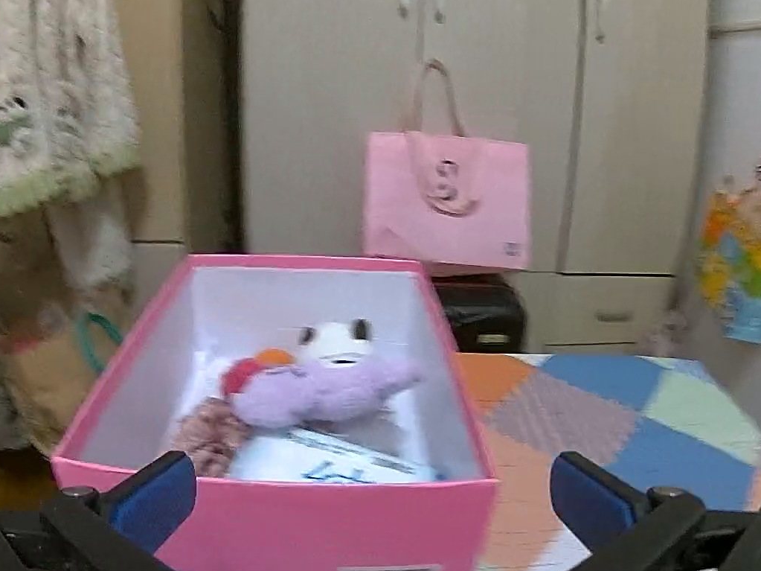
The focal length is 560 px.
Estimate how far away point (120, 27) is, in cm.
100.5
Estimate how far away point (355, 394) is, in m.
0.321
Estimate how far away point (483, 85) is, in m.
1.029
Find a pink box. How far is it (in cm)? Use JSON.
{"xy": [259, 544], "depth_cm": 23.5}
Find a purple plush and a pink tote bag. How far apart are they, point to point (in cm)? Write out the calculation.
Purple plush: at (284, 396), depth ≈ 31.9 cm
Pink tote bag: at (445, 202), depth ≈ 101.4 cm
Gap across the image ≈ 33.5 cm
Depth gap = 101.4 − 31.9 = 69.5 cm
Straight-line distance = √(gap across the image² + depth gap²) = √(33.5² + 69.5²) = 77.2 cm
